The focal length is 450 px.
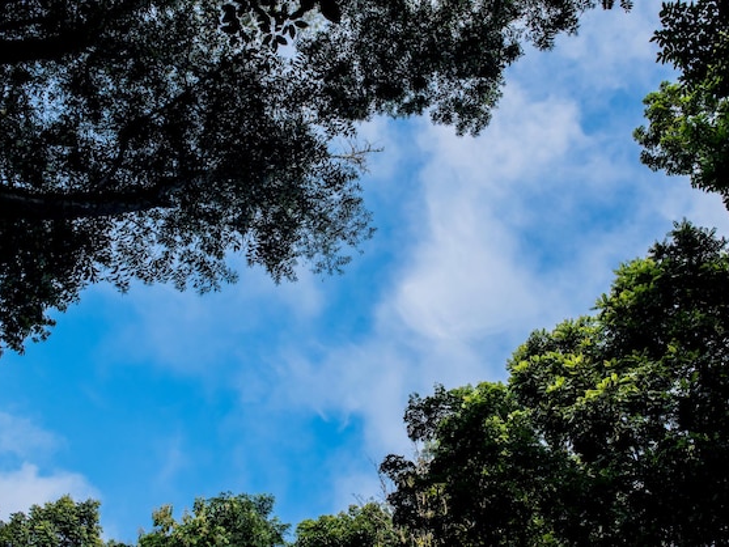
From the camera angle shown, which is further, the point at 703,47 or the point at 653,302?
the point at 653,302

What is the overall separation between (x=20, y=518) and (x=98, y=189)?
4004 cm

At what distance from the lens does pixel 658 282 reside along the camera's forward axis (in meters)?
16.3

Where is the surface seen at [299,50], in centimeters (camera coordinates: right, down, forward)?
(-205, -699, 1396)

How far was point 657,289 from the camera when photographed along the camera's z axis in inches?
635

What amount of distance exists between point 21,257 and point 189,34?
8.12m

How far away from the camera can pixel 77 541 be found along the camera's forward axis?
126ft

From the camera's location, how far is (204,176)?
1265 cm

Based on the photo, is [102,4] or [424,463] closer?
[102,4]

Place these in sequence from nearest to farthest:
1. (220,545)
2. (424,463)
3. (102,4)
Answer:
(102,4) → (424,463) → (220,545)

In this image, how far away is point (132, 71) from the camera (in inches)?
525

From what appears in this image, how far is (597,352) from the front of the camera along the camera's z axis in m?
17.9

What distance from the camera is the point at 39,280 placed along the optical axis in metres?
12.9

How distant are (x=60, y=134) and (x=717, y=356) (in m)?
21.8

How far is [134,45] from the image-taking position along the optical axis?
12.9 meters

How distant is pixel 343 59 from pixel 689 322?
47.5ft

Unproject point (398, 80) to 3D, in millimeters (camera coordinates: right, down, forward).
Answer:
(1149, -6541, 15081)

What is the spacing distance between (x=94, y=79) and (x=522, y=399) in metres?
19.4

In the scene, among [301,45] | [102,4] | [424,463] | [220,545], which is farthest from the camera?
[220,545]

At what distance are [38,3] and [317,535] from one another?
32.2 meters

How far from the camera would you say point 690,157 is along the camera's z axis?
16372mm

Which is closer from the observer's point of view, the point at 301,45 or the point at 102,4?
the point at 102,4

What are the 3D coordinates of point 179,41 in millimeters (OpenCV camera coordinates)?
(-5546, -6978, 13398)
